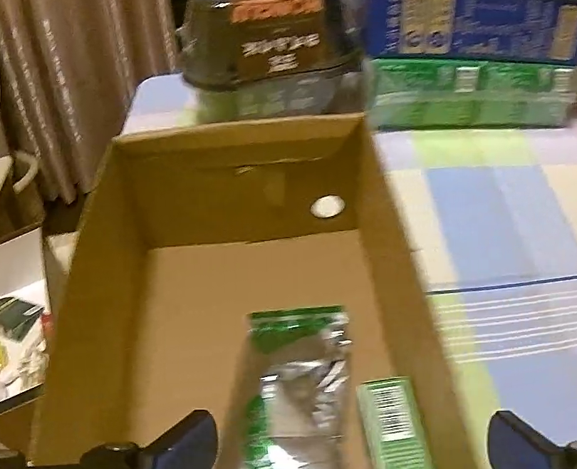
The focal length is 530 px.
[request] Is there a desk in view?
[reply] Yes
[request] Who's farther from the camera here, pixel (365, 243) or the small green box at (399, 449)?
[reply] Pixel (365, 243) is the farther one.
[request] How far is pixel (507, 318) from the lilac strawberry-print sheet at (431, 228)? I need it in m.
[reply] I can't see the lilac strawberry-print sheet here.
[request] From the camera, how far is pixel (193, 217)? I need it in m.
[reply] I'd say 0.479 metres.
